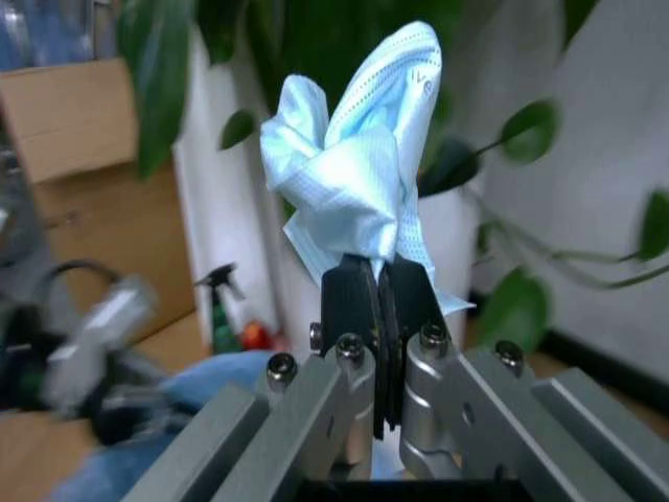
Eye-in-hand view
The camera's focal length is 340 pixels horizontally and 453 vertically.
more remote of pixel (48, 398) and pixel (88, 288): pixel (88, 288)
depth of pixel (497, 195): 32.0 in
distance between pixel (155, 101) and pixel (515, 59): 27.2 in
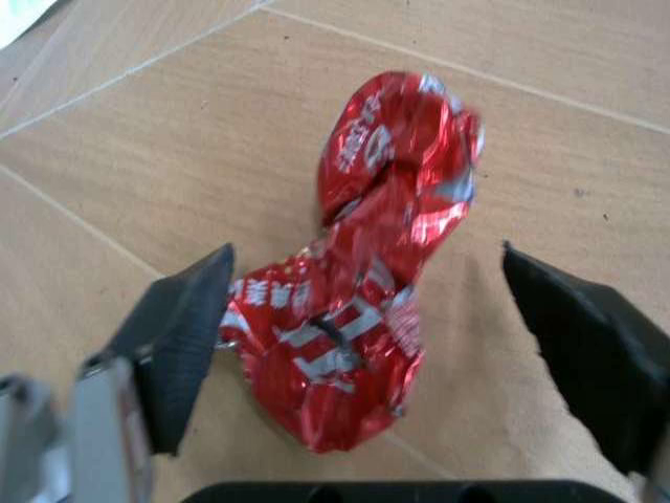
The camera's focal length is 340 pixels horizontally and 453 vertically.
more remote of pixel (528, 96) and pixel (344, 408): pixel (528, 96)
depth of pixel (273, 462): 5.5 in
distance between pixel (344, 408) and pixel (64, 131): 8.8 in
